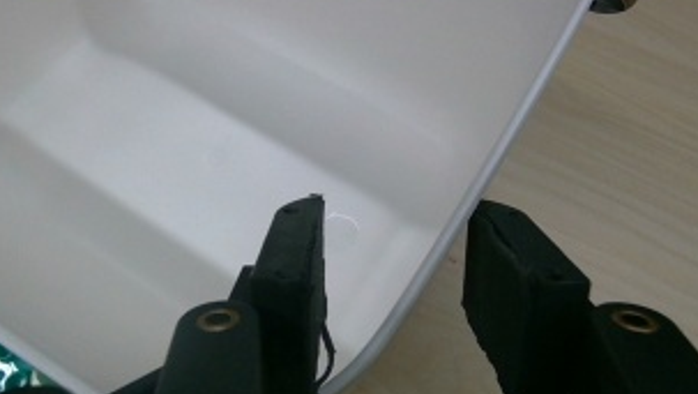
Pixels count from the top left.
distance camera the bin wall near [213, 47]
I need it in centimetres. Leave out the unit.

28.3

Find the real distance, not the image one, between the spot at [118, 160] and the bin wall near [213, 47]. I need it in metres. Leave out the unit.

0.081

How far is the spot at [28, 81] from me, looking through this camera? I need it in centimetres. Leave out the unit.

27.5

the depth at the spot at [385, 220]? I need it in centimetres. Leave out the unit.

24.5

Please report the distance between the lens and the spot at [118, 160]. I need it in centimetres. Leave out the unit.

26.1

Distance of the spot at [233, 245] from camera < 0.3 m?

Yes

